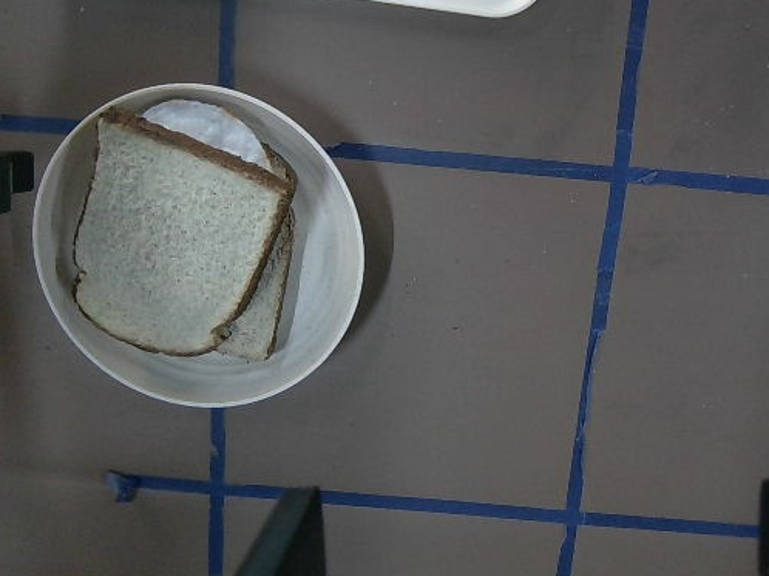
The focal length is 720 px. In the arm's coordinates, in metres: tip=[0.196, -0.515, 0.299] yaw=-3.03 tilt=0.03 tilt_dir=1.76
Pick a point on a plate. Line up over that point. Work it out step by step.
Plate: at (328, 260)
Spot straight below the gripper: (502, 265)
Error right in the image ≈ -0.108 m
Error up in the image ≈ 0.007 m
Image right, in the arm's axes = (cos(yaw), sin(yaw)) = (cos(-3.03), sin(-3.03)) = (-0.994, -0.111)
Image up, in the arm's axes = (-sin(yaw), cos(yaw)) = (0.111, -0.994)
Move = error right * image right + error up * image up = -0.108 * (-0.994, -0.111) + 0.007 * (0.111, -0.994) = (0.108, 0.005) m
New position = tip + move = (0.196, -0.515) + (0.108, 0.005) = (0.304, -0.510) m
Length of the move = sqrt(0.108^2 + 0.005^2) = 0.108 m
Already lined up (within 0.02 m)? 0.108 >= 0.02, so no
